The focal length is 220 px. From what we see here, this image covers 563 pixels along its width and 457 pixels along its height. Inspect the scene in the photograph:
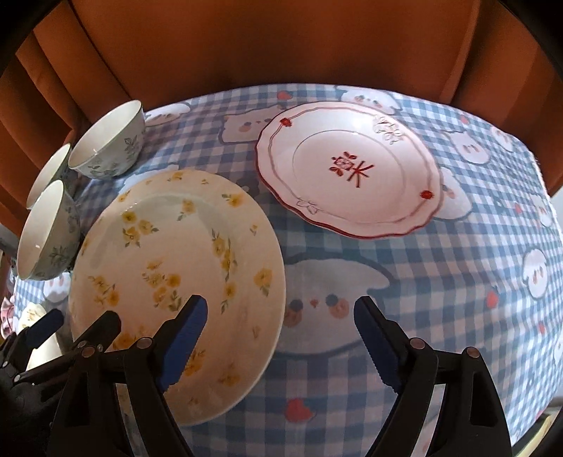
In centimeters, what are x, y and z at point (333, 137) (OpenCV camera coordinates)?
(5.8, -11.2, 21.2)

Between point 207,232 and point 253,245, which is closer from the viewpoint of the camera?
point 253,245

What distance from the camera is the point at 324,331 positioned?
0.471 ft

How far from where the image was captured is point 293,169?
0.193 metres

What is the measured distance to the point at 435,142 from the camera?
22.5 centimetres

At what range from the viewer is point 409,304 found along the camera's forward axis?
5.72 inches

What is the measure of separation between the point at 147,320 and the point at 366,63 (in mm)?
434

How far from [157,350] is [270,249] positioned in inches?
3.51

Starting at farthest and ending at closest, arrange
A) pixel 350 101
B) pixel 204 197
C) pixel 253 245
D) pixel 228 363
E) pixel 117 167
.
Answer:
pixel 350 101, pixel 117 167, pixel 204 197, pixel 253 245, pixel 228 363

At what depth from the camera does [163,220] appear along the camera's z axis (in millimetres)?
173

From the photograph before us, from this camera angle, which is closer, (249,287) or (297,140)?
(249,287)

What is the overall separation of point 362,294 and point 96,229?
0.807 ft

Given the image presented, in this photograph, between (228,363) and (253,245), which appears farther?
(253,245)

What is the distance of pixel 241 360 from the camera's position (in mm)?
108

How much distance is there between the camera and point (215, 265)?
0.156 meters

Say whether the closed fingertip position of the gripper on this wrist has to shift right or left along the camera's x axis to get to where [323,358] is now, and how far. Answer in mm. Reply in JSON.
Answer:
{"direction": "right", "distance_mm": 30}

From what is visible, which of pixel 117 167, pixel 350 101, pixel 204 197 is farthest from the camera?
pixel 350 101

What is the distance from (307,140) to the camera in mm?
209

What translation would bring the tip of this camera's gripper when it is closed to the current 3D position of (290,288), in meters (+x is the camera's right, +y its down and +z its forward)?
(0.007, -0.002, 0.029)

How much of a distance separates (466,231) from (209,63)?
16.34 inches

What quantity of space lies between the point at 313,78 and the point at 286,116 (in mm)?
165

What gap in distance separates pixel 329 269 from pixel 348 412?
113 millimetres

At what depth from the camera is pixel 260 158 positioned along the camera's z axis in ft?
0.562

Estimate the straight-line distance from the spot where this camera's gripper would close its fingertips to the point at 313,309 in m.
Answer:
0.034

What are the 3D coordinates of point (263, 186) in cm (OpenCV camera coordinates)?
(-1.6, -5.2, 20.0)

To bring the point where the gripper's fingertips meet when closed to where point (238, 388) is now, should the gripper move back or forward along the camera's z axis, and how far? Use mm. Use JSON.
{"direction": "back", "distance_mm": 29}

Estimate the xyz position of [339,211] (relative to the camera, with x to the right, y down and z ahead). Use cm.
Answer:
(4.9, -2.4, 17.5)
